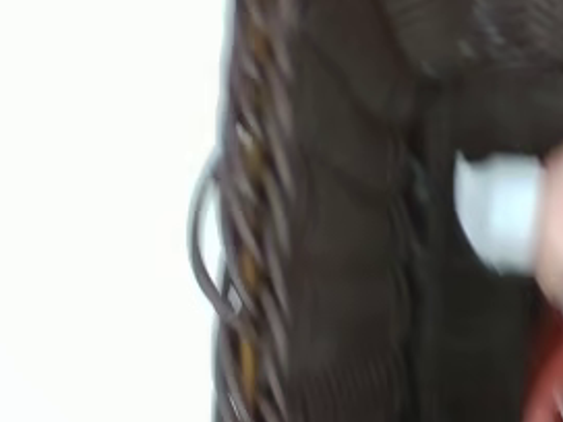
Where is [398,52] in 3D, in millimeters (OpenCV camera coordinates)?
(30, -40, 321)

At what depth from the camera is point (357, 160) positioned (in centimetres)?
30.3

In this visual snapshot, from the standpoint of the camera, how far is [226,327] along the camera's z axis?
25.4 centimetres

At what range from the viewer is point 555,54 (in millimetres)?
334

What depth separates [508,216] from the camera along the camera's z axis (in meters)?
0.310

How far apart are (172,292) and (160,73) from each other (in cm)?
6.1

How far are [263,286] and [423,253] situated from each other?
8.7cm

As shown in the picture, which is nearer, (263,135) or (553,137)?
(263,135)

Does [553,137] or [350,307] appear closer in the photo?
[350,307]

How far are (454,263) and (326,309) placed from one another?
2.58 inches

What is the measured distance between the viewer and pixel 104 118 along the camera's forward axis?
0.357 meters

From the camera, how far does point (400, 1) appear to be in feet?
1.018

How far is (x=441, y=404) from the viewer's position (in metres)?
0.327

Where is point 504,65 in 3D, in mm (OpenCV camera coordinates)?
(60, -39, 338)

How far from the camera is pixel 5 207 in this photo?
357mm

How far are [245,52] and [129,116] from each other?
10.0cm

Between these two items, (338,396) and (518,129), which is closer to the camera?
(338,396)

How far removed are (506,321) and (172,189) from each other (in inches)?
3.88

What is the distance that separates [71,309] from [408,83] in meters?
0.111

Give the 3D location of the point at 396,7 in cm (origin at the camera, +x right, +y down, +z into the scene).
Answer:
(2.8, -5.0, 31.1)

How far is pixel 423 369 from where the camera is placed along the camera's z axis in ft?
1.077
